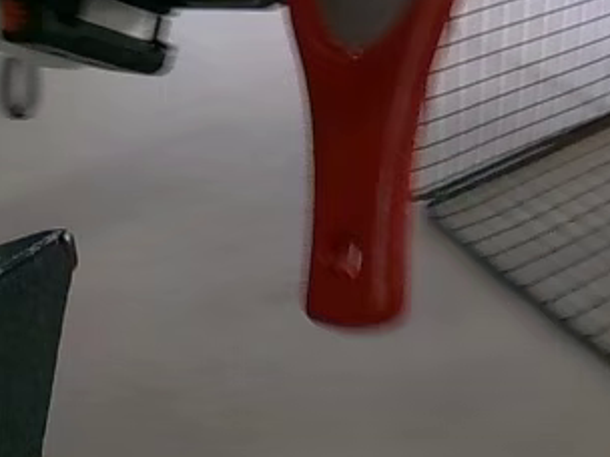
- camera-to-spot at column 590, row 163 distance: 401 millimeters
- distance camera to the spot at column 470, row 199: 388 millimeters
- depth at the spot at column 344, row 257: 137 millimeters
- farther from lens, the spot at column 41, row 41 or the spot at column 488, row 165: The spot at column 488, row 165
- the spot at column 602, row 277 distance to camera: 338 millimeters
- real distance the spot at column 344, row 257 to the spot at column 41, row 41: 104 millimeters
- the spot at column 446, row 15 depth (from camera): 138 millimeters
